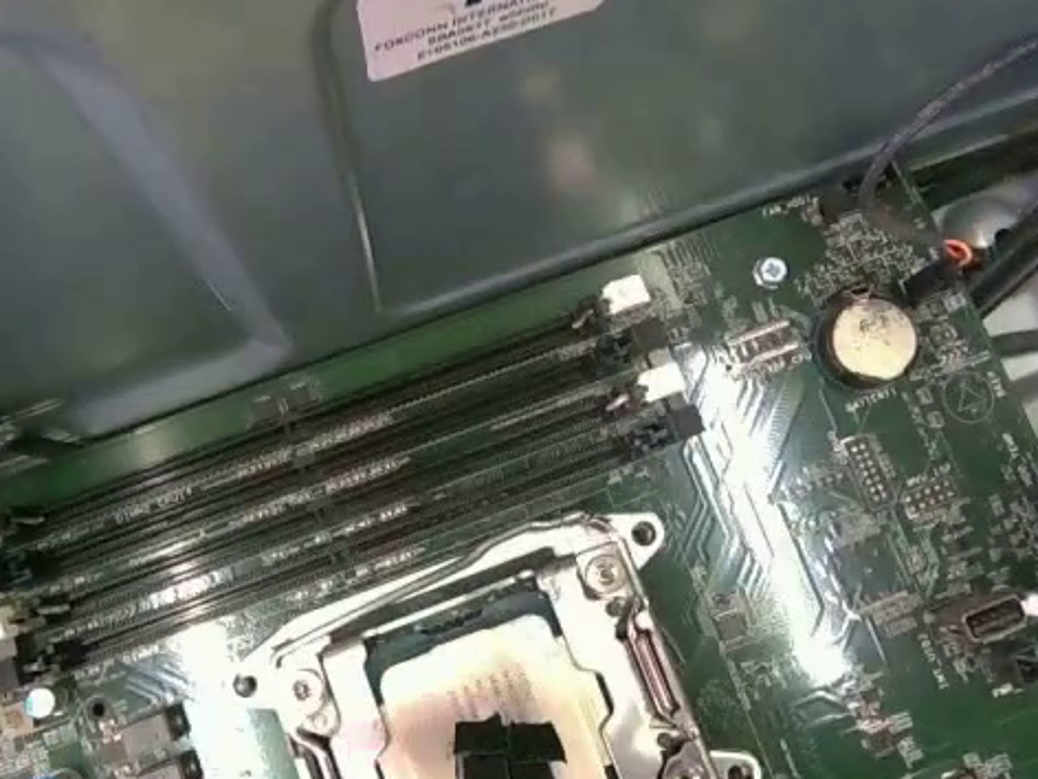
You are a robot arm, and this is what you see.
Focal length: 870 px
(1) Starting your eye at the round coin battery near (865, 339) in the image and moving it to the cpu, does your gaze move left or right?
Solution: left
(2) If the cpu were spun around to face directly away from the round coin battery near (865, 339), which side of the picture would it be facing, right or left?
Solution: left
